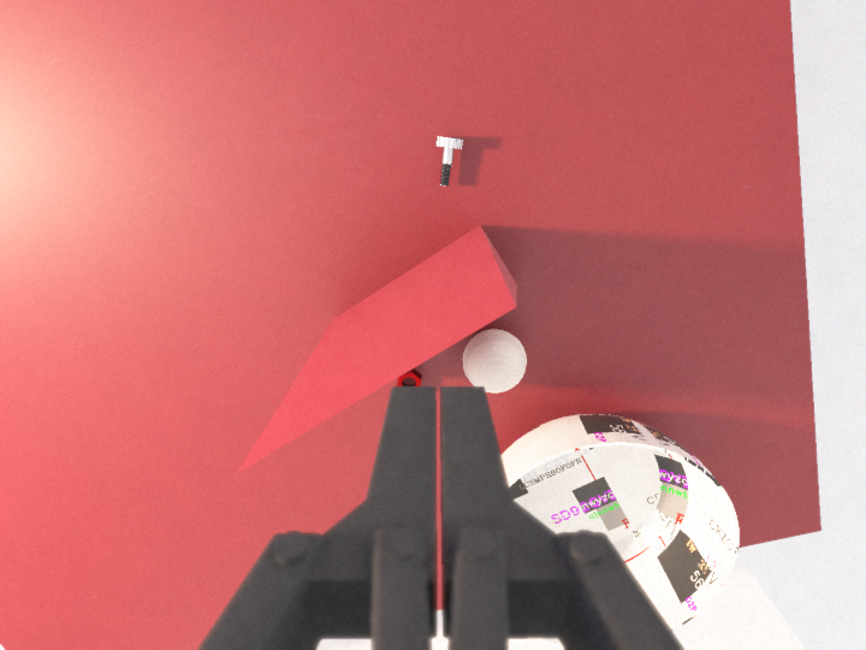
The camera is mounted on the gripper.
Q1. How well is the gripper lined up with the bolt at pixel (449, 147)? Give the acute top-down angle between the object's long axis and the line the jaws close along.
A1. 82°

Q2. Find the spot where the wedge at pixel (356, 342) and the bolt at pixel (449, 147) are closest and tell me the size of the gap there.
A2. 3.8 cm

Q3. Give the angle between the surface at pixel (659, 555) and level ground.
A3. 66°

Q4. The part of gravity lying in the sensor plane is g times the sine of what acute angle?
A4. 20°

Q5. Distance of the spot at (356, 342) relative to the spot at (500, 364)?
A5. 12.3 cm

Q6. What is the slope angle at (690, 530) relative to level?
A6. 71°

